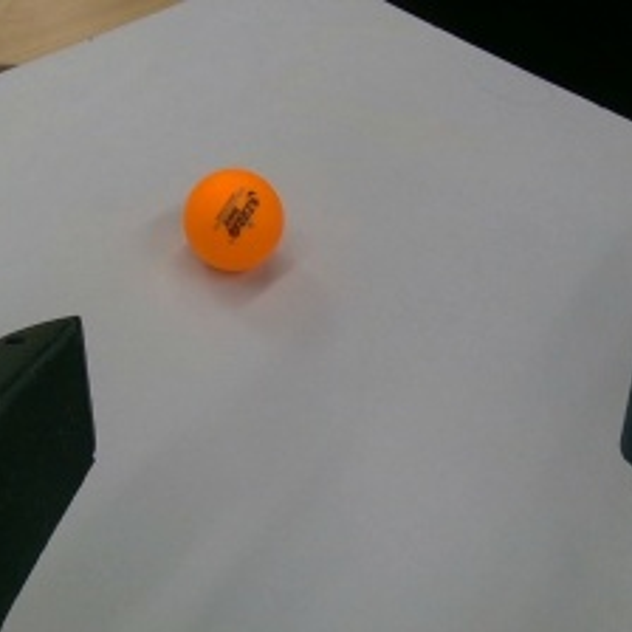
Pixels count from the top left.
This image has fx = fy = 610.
teleop here, will the orange ping-pong ball fit between the pads at 90 millimetres open? (yes/no)
=> Yes.
Range to the orange ping-pong ball? A rough figure will do.
=> 229 millimetres.
